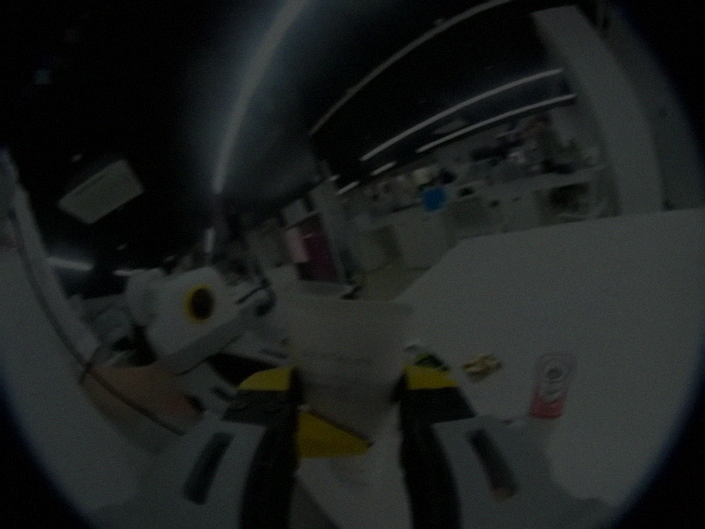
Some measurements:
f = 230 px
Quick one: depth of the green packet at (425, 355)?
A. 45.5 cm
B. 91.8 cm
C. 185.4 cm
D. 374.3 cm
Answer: A
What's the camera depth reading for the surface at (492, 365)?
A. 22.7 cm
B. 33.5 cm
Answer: B
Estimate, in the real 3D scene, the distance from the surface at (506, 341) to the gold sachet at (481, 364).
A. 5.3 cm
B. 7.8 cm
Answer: B
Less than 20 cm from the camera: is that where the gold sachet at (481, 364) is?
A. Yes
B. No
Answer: B
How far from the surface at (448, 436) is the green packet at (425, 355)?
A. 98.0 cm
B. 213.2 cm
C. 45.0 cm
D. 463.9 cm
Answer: C
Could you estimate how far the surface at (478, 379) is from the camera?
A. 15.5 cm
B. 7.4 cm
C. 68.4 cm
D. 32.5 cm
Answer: D
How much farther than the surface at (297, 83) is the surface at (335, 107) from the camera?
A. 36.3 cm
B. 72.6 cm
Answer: B
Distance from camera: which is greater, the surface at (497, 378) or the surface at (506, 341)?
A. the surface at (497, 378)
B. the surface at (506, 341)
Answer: B
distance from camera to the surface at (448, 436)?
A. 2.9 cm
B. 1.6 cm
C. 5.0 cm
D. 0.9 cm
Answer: C
